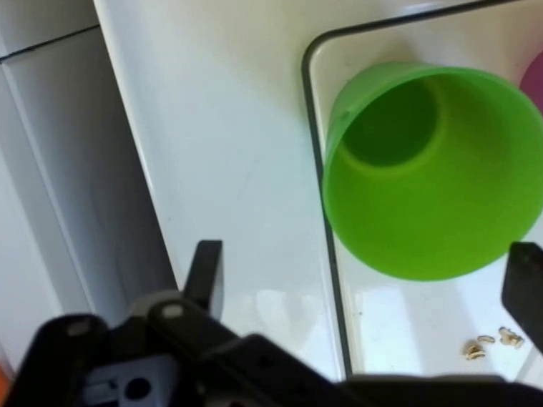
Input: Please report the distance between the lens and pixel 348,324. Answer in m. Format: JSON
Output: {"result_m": 0.305}
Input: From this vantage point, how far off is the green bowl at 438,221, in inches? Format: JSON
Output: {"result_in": 8.6}
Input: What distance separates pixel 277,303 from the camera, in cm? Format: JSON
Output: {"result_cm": 29.3}
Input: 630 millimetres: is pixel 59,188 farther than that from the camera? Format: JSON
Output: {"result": false}
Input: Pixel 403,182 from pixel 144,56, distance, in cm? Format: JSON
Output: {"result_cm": 13.4}
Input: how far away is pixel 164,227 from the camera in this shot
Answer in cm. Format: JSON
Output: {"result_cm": 26.6}
